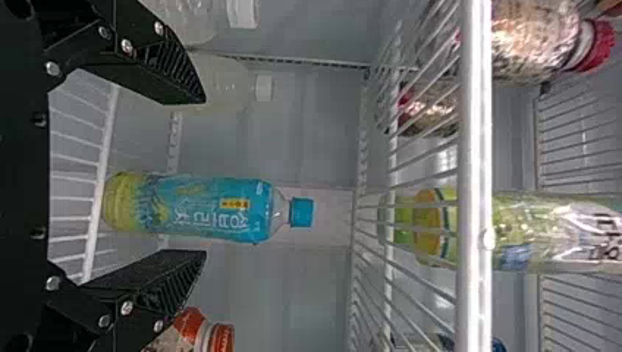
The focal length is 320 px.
Q: The blue-capped bottle located at 209,210: how wide? Answer in a sentence.
A: The breadth of the blue-capped bottle located at 209,210 is about 5.5 cm.
Q: how big is the blue-capped bottle located at 209,210 lengthwise
Answer in a sentence.
A: The length of the blue-capped bottle located at 209,210 is about 20.2 cm.
Q: Tell me the distance between the camera and the blue-capped bottle located at 209,210. Answer in a sentence.
A: The blue-capped bottle located at 209,210 is at a depth of 30.3 cm.
